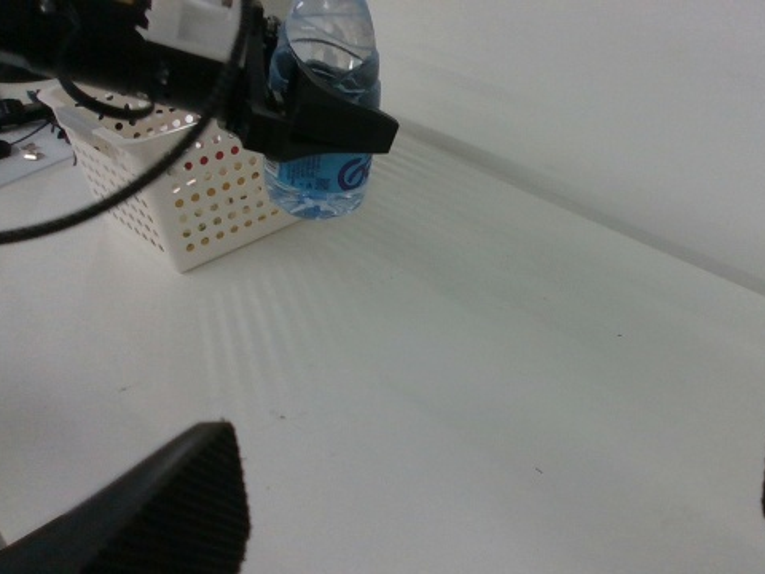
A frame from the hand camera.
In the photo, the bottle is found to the left of the gripper.
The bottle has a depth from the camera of 36.3 cm.
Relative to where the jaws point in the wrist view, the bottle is 6.7 cm up.
